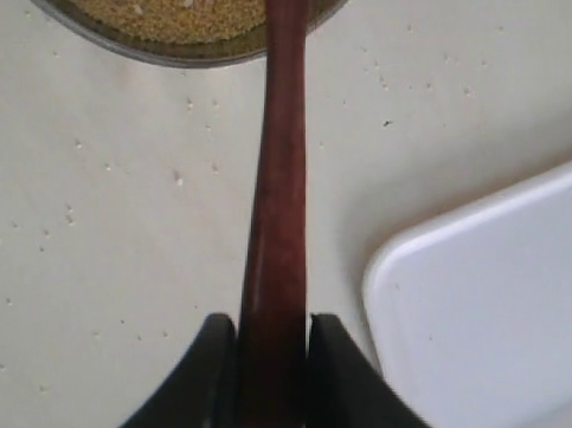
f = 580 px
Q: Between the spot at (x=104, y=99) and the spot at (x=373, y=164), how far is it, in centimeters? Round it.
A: That's roughly 13 cm.
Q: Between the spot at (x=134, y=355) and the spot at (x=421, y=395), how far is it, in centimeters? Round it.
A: That's roughly 17 cm.
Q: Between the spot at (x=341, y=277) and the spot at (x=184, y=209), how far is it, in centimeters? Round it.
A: That's roughly 9 cm.
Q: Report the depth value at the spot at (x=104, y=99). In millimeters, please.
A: 244 mm from the camera.
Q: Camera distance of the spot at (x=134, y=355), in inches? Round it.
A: That's 11 in.
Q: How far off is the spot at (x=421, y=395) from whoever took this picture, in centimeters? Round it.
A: I'd estimate 35 cm.
